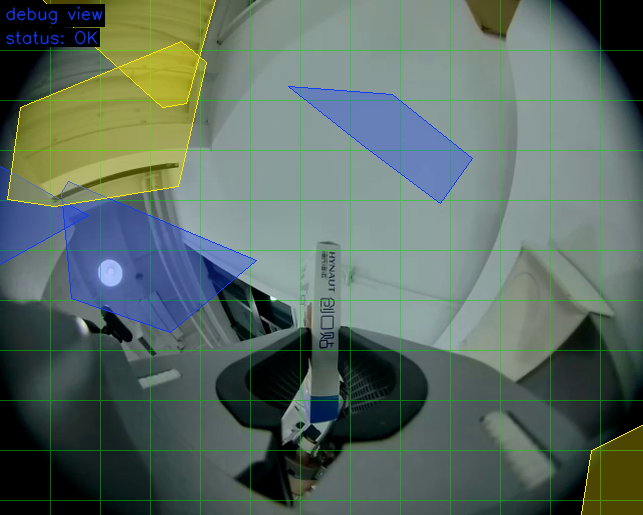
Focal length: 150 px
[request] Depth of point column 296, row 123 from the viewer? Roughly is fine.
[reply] approximately 53 centimetres
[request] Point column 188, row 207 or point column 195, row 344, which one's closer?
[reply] point column 188, row 207
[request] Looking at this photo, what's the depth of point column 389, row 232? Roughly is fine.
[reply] approximately 54 centimetres
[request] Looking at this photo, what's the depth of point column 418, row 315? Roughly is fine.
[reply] approximately 59 centimetres
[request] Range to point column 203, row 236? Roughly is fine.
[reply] approximately 138 centimetres
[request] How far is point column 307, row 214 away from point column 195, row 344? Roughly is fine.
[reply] approximately 509 centimetres
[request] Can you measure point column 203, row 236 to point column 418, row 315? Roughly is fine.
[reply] approximately 196 centimetres
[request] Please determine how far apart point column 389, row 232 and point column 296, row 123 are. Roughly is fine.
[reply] approximately 60 centimetres
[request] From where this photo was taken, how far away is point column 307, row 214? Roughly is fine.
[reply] approximately 68 centimetres
